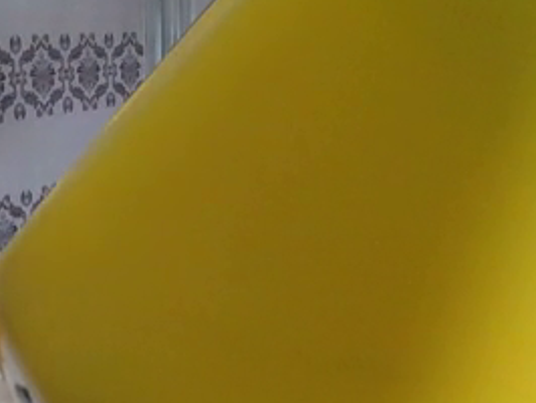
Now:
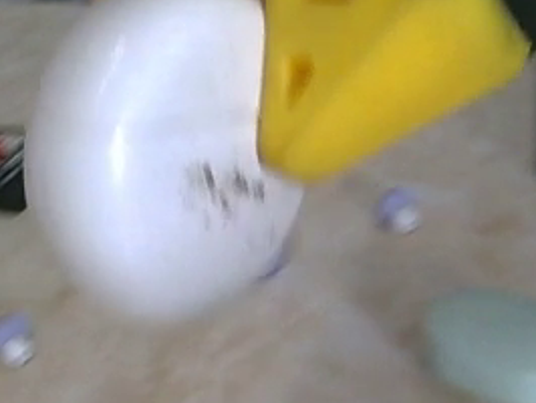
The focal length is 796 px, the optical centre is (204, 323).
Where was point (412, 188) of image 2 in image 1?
out of view
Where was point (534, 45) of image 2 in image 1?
moved
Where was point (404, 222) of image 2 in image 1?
out of view
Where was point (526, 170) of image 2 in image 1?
out of view
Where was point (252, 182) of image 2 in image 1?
moved
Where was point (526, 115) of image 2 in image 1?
out of view
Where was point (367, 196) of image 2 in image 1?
out of view
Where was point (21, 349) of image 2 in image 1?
out of view
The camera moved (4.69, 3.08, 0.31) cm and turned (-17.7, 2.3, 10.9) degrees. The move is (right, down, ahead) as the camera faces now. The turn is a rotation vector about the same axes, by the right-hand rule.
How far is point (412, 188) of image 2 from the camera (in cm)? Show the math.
Same point in image 1: out of view, so can't triangulate
Estimated depth ≈ 42.3 cm
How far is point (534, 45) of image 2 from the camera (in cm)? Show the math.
Same point in image 1: it moved, so can't triangulate
Estimated depth ≈ 11.5 cm
